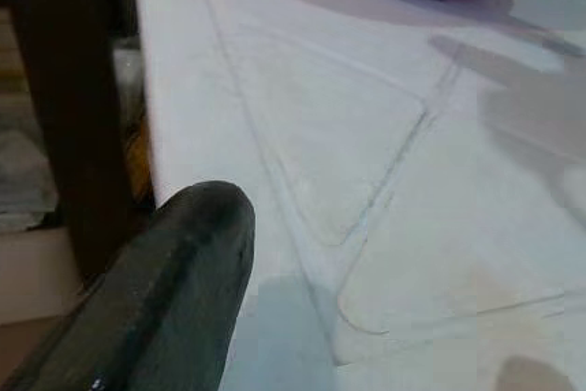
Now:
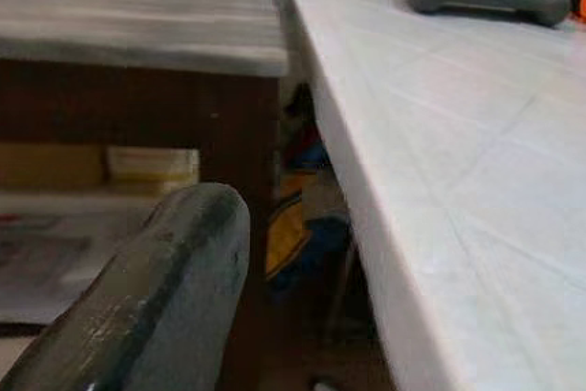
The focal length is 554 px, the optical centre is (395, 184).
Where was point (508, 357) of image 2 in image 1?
[257, 105]
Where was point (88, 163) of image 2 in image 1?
out of view
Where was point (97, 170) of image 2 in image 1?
out of view
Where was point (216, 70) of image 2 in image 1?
out of view
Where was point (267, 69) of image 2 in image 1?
out of view
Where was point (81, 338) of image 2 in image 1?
on the gripper
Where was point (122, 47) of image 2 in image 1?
out of view
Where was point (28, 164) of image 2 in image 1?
out of view
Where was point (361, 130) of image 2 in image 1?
out of view
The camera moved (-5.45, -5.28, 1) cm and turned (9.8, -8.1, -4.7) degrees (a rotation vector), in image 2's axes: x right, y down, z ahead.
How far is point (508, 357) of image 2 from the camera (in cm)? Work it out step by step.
Same point in image 1: (257, 105)
Lens distortion: small
Corrected for the turn = (257, 105) rotated by (-9.8, 8.1, 4.7) degrees = (342, 194)
Parallax in x = 342 − 508 = -166 px
Pixels from centre = 342 − 395 = -53 px
Depth = (focal length × move right − pixels from centre × move ahead) ÷ parallax = (554 × (-5.45) − (-53) × 1) ÷ (-166) = (-3019.3 − (-53)) ÷ (-166) = -2966.3 ÷ (-166) = 17.9 cm
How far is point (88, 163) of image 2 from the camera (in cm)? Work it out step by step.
Same point in image 1: out of view, so can't triangulate
Depth ≈ 90.5 cm
